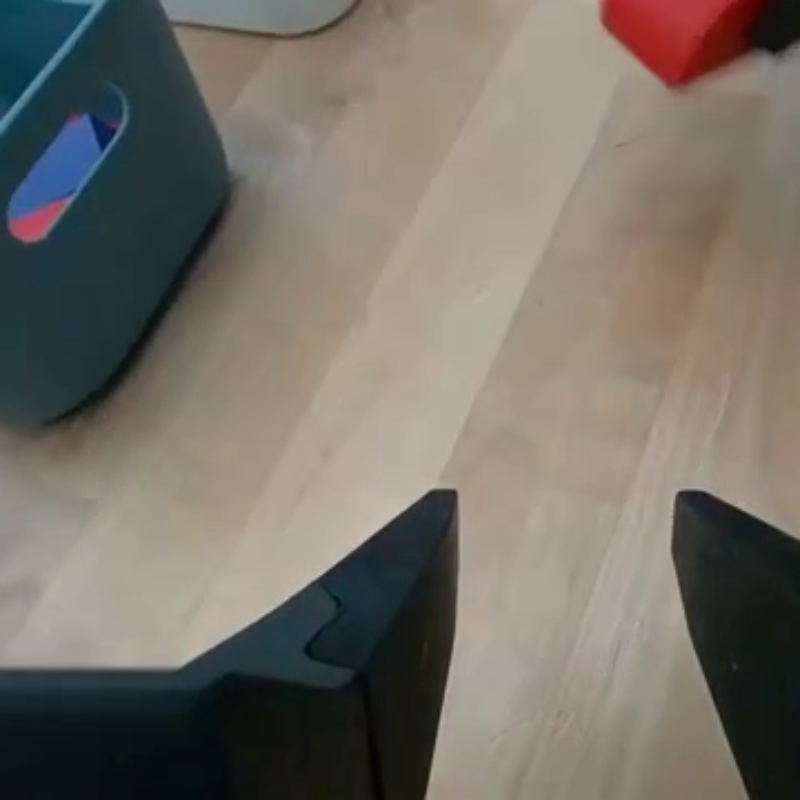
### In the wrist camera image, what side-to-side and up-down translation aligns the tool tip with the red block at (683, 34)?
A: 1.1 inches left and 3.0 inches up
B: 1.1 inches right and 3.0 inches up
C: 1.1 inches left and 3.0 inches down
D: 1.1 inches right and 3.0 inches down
B

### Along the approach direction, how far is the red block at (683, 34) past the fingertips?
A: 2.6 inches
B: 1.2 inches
A

